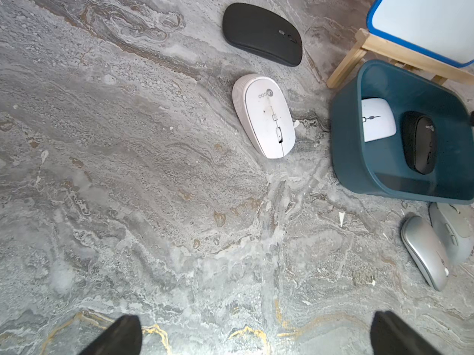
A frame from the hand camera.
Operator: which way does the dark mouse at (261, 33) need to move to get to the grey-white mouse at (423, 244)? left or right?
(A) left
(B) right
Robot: (B) right
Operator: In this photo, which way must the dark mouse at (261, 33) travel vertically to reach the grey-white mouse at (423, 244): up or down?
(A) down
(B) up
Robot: (A) down
